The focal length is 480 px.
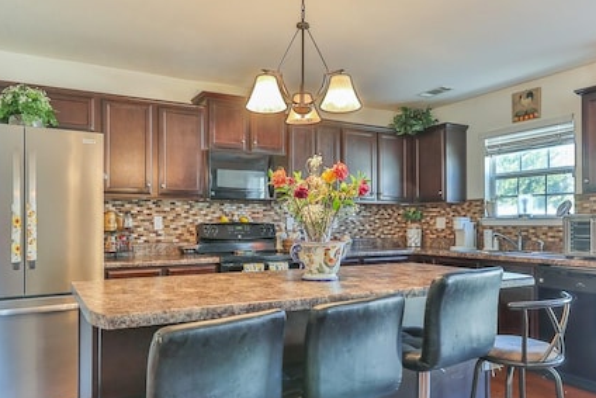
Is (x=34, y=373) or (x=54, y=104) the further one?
(x=54, y=104)

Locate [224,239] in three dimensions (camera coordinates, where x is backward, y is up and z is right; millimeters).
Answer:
(-4300, -371, -662)

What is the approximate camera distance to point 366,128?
16.6 ft

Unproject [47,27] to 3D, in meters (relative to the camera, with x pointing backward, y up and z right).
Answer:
(-3.25, 1.13, -1.66)

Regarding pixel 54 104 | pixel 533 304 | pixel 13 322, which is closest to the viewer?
pixel 533 304

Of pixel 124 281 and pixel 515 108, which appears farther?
pixel 515 108

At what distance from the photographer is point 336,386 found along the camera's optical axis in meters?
1.44

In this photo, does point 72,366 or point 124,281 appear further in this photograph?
point 72,366

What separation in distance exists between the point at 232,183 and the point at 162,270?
1.11m

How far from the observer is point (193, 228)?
14.4ft

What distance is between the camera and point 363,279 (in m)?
2.18

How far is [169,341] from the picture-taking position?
3.72 ft

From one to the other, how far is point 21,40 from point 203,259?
2023 mm

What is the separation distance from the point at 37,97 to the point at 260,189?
1948 millimetres

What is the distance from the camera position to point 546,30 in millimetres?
3260

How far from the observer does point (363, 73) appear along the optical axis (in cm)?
422

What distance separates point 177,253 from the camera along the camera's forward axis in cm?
410

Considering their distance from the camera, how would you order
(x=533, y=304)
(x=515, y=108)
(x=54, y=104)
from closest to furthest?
(x=533, y=304) < (x=54, y=104) < (x=515, y=108)

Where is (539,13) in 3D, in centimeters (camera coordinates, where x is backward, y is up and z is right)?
(-301, 116, 151)

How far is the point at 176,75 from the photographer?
4.30 m

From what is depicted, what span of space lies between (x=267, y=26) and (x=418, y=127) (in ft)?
8.04

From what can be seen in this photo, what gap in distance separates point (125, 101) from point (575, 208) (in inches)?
151

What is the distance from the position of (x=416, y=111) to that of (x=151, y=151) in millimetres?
2845
